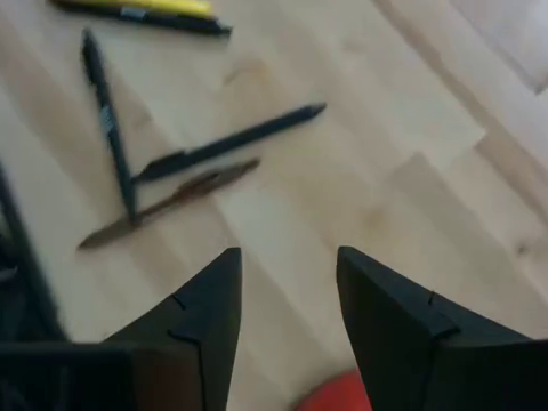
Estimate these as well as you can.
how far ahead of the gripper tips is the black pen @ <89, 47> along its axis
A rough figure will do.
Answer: 0.21 meters
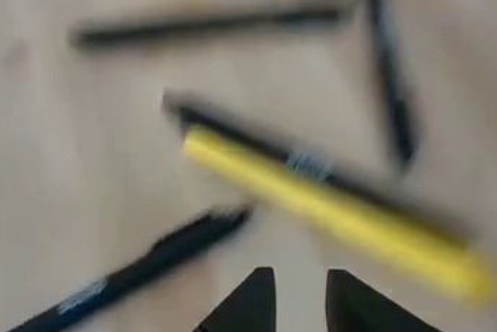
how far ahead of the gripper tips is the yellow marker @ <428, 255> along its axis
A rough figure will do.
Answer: 0.06 meters
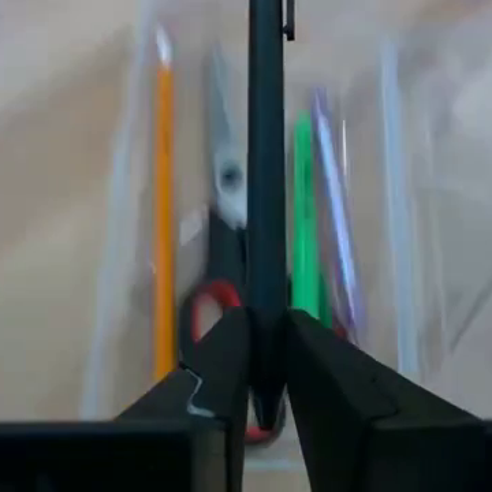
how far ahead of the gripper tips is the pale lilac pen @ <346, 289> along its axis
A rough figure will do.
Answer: 0.10 meters
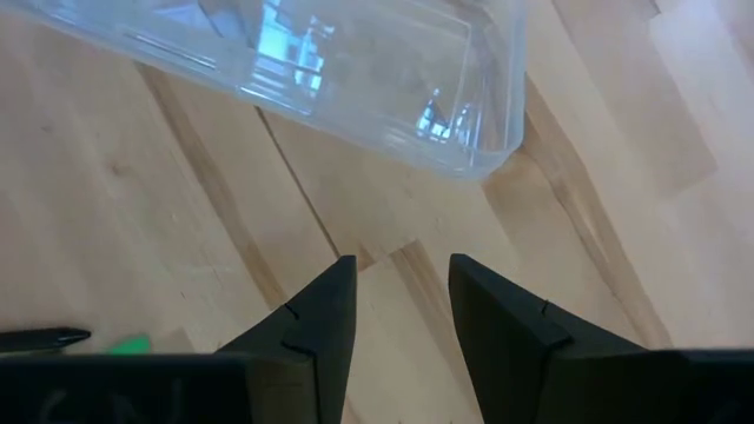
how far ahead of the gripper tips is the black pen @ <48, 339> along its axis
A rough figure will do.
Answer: 0.06 meters
